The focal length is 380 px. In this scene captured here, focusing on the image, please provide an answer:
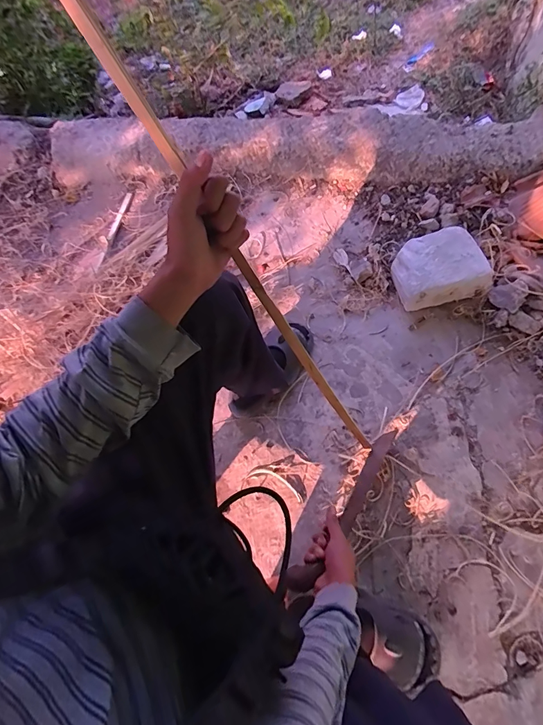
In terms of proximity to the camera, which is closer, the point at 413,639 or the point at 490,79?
the point at 413,639

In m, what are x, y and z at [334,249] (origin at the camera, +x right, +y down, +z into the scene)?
(0.201, -0.360, 1.161)

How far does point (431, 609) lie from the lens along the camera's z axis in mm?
786

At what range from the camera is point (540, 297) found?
3.143 ft

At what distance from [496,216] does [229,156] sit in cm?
89.3

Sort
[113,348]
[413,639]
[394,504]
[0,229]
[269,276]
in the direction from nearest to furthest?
[113,348] → [413,639] → [394,504] → [269,276] → [0,229]

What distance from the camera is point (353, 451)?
91.4 cm

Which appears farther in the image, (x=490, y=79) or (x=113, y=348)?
(x=490, y=79)

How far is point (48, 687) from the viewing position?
36.3 centimetres

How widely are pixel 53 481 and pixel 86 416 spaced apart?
0.07 meters

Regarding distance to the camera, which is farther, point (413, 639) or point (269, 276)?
point (269, 276)

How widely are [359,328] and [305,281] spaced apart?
0.22 meters

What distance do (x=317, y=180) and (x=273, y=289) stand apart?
478mm

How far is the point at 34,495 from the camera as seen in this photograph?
0.43 meters

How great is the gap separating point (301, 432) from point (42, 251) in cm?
101.7

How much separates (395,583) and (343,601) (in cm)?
30.6

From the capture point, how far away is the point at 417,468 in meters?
0.88

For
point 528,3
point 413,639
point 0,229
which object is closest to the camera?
point 413,639

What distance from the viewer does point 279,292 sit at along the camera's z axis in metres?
1.10

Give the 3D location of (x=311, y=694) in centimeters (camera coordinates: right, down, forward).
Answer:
(4.5, 34.4, 43.8)

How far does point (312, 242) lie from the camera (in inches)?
46.55

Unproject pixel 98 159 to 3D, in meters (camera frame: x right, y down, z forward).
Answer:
(-0.615, -0.738, 1.361)

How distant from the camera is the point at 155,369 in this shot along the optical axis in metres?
0.43
